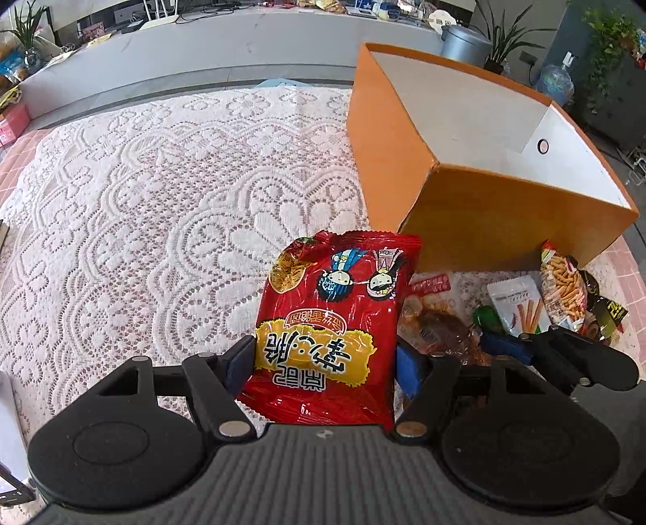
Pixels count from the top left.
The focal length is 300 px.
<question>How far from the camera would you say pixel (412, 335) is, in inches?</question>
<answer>approx. 8 in</answer>
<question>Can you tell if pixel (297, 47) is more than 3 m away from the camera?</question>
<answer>no</answer>
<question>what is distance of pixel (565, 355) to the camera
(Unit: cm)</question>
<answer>approx. 15 cm</answer>
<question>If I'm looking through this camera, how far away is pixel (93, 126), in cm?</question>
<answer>approx. 32 cm</answer>
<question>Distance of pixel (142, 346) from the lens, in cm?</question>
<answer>approx. 19 cm</answer>
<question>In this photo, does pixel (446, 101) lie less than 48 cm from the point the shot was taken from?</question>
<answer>yes</answer>
